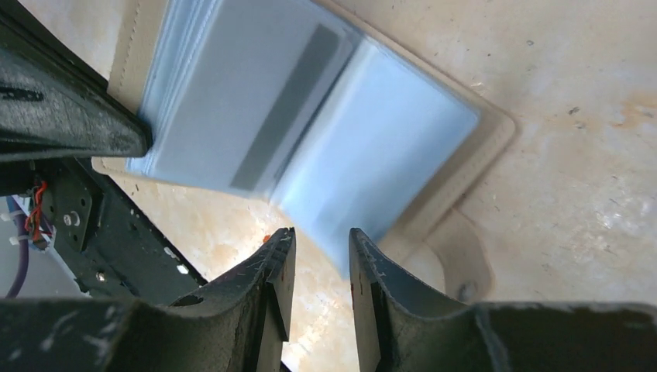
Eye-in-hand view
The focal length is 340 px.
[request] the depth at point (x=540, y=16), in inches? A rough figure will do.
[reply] 5 in
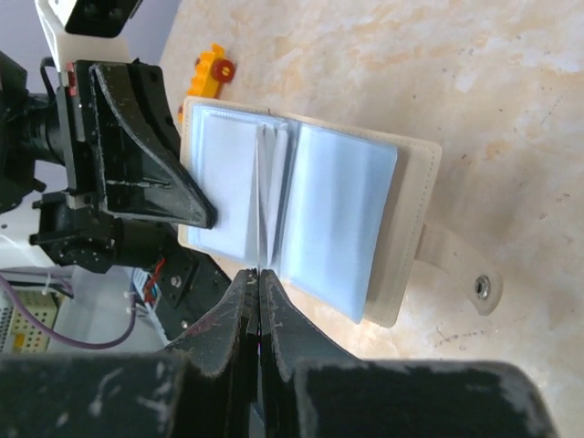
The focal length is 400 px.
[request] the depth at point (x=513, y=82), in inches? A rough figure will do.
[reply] 10 in
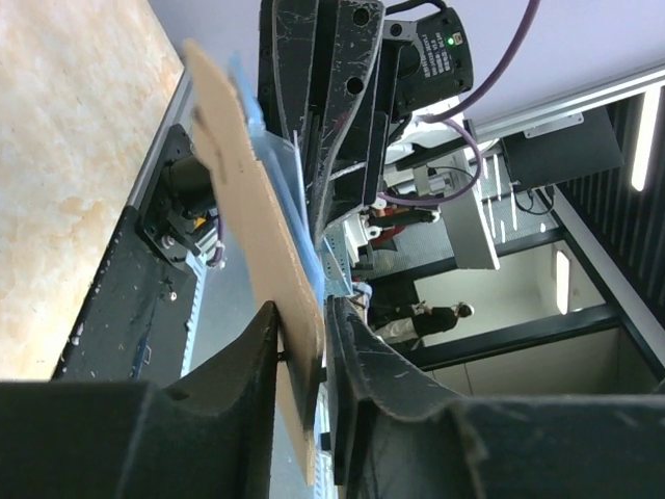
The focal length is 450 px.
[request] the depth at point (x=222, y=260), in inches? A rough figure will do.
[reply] 22 in
